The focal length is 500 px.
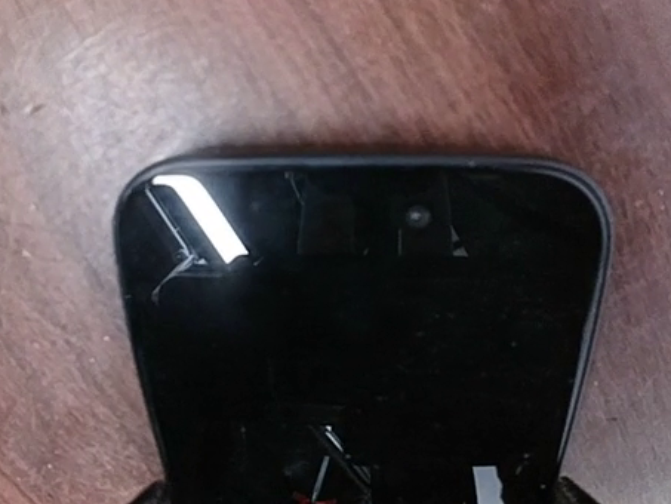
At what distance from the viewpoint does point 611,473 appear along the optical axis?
0.293ft

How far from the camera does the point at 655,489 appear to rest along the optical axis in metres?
0.091

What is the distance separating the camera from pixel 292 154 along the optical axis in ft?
0.234

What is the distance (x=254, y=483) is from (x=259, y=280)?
0.137ft

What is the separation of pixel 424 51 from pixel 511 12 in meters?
0.014

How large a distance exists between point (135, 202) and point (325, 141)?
0.031 meters

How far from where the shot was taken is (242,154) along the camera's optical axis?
0.072m

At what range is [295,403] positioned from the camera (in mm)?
82

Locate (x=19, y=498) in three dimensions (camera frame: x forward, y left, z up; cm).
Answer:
(10.3, 8.3, -6.4)

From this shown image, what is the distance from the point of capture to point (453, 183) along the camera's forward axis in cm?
7.0

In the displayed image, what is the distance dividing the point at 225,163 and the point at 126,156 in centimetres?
1.7

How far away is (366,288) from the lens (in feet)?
0.247

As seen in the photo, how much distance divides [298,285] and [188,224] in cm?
1.9

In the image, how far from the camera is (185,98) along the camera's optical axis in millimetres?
70

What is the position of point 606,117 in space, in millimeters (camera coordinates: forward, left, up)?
(67, -41, 21)

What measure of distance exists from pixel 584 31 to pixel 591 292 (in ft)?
0.136

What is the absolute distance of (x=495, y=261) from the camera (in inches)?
2.89

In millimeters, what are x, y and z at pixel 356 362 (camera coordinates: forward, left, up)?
(79, -3, -18)
